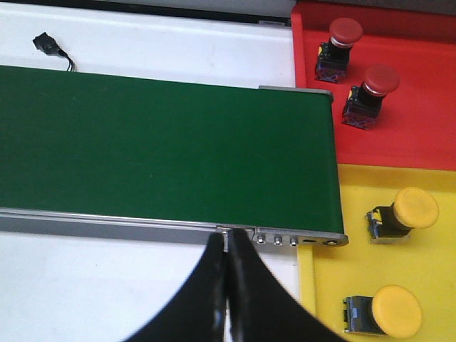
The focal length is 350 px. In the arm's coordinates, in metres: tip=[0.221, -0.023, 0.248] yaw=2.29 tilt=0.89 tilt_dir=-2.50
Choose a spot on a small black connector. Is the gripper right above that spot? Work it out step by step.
Small black connector: pixel (48, 45)
Where the gripper would land: (213, 328)
Gap right in the image ≈ -0.211 m
Gap up in the image ≈ 0.328 m
Image right, in the arm's axes = (cos(yaw), sin(yaw)) = (cos(2.29), sin(2.29)) = (-0.659, 0.752)
Image up, in the arm's axes = (-sin(yaw), cos(yaw)) = (-0.752, -0.659)
Move = gap right × image right + gap up × image up = -0.211 × (-0.659, 0.752) + 0.328 × (-0.752, -0.659) = (-0.108, -0.375) m
Target = tip + move = (0.221, -0.023) + (-0.108, -0.375) = (0.113, -0.398) m
Distance to move = √((-0.108)² + (-0.375)²) = 0.390 m
Lined up (within 0.02 m)? 0.390 ≥ 0.02, so no
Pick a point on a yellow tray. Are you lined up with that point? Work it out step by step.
Yellow tray: pixel (357, 284)
Where the gripper would land: (213, 328)
Gap right in the image ≈ 0.140 m
Gap up in the image ≈ 0.037 m
Image right, in the arm's axes = (cos(yaw), sin(yaw)) = (cos(2.29), sin(2.29)) = (-0.659, 0.752)
Image up, in the arm's axes = (-sin(yaw), cos(yaw)) = (-0.752, -0.659)
Move = gap right × image right + gap up × image up = 0.140 × (-0.659, 0.752) + 0.037 × (-0.752, -0.659) = (-0.120, 0.081) m
Target = tip + move = (0.221, -0.023) + (-0.120, 0.081) = (0.101, 0.058) m
Distance to move = √((-0.120)² + 0.081²) = 0.145 m
Lined up (within 0.02 m)? 0.145 ≥ 0.02, so no
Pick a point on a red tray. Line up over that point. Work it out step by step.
Red tray: pixel (413, 100)
Where the gripper would land: (213, 328)
Gap right in the image ≈ 0.259 m
Gap up in the image ≈ 0.265 m
Image right, in the arm's axes = (cos(yaw), sin(yaw)) = (cos(2.29), sin(2.29)) = (-0.659, 0.752)
Image up, in the arm's axes = (-sin(yaw), cos(yaw)) = (-0.752, -0.659)
Move = gap right × image right + gap up × image up = 0.259 × (-0.659, 0.752) + 0.265 × (-0.752, -0.659) = (-0.370, 0.020) m
Target = tip + move = (0.221, -0.023) + (-0.370, 0.020) = (-0.149, -0.003) m
Distance to move = √((-0.370)² + 0.020²) = 0.371 m
Lined up to begin with (within 0.02 m)? 0.371 ≥ 0.02, so no
